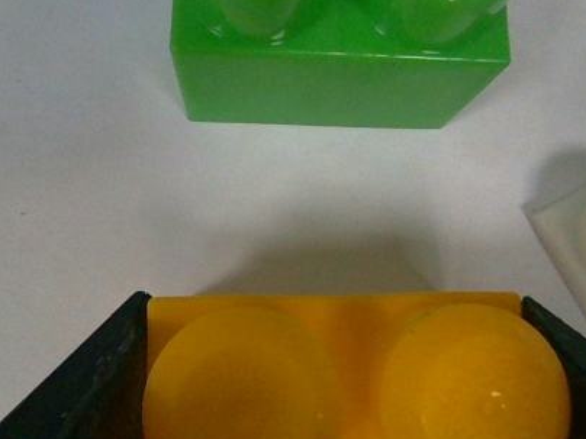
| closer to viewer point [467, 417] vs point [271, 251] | point [467, 417] |
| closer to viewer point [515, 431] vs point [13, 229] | point [515, 431] |
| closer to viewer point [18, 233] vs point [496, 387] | point [496, 387] |
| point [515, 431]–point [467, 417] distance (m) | 0.006 |
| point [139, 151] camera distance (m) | 0.137 |
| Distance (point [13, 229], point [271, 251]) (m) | 0.059 |
